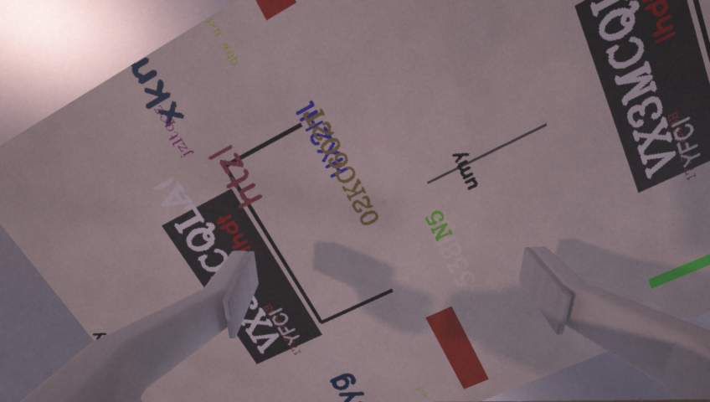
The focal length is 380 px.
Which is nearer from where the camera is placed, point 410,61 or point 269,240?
point 410,61

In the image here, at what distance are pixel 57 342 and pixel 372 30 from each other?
207mm

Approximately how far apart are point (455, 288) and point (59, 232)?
180 millimetres

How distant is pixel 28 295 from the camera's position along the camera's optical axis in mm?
177

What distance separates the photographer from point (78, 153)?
6.23 inches

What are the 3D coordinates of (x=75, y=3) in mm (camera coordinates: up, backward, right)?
(75, -143, -106)

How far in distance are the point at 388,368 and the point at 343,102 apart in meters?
0.127

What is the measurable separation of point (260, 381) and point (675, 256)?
0.654 feet

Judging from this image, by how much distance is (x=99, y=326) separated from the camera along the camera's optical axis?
18.0 centimetres

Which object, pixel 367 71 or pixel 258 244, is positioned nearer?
pixel 367 71

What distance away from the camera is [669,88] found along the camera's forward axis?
0.481 ft

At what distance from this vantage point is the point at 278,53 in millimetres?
146

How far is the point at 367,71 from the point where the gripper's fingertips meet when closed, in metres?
0.075

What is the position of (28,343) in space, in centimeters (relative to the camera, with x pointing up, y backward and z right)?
(-7.0, -18.4, -16.0)

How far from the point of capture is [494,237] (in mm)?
164

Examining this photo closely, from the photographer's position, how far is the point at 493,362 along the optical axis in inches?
7.13

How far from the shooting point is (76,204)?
16.4cm

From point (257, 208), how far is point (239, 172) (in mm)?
17

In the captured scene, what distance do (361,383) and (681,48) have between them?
0.643 ft

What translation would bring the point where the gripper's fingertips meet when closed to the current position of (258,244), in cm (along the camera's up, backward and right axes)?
(0.4, -3.0, -5.5)

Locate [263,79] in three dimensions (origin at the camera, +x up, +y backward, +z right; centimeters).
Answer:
(4.8, -14.9, -3.6)

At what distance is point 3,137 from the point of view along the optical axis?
0.517 feet

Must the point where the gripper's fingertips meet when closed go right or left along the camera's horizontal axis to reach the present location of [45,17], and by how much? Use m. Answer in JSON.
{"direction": "left", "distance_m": 0.131}
